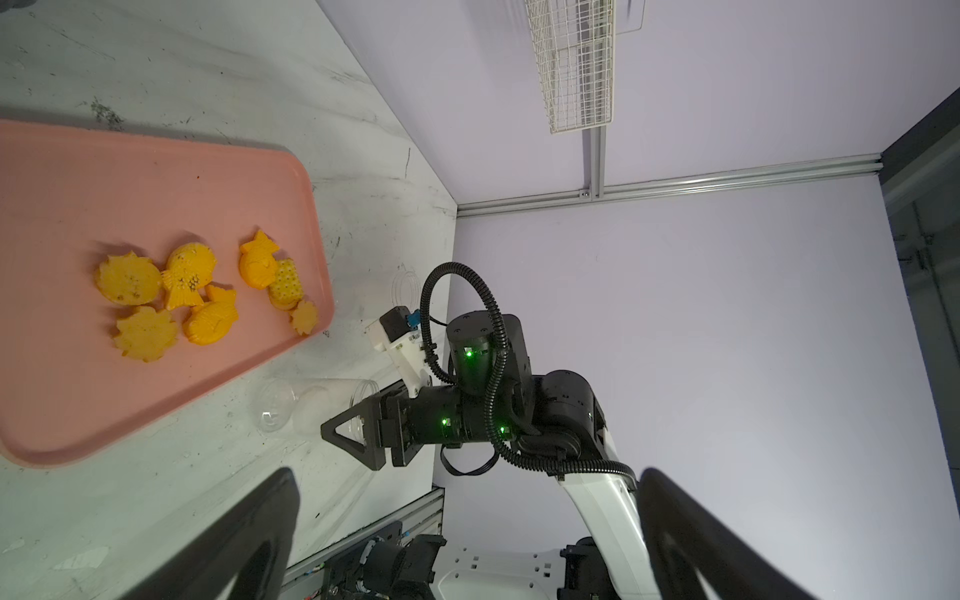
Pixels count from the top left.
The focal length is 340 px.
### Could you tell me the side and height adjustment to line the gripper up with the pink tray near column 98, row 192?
29.4 centimetres to the left / 3.7 centimetres up

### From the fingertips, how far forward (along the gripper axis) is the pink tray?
20.7 centimetres

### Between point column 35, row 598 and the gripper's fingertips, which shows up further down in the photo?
point column 35, row 598

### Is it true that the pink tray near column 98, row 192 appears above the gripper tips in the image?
yes

